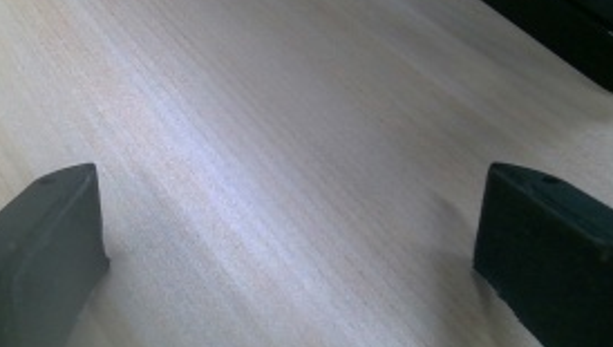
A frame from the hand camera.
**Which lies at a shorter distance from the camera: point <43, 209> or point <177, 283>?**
Should be point <43, 209>.

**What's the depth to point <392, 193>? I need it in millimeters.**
The camera is 112 mm from point <392, 193>.

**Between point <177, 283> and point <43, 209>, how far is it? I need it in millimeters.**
About 37 mm, straight-line.

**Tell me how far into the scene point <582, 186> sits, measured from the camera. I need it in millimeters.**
The camera is 117 mm from point <582, 186>.

